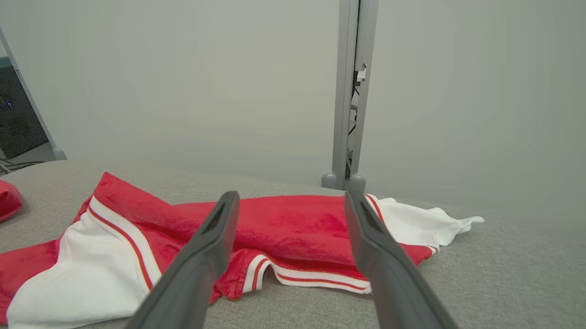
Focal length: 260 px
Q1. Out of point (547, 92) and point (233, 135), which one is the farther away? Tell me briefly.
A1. Point (233, 135) lies farther out.

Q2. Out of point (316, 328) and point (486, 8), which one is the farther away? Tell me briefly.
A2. Point (486, 8) lies farther out.

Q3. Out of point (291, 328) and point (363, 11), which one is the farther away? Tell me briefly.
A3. Point (363, 11) lies farther out.

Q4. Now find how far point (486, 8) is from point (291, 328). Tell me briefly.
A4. That's roughly 587 mm.

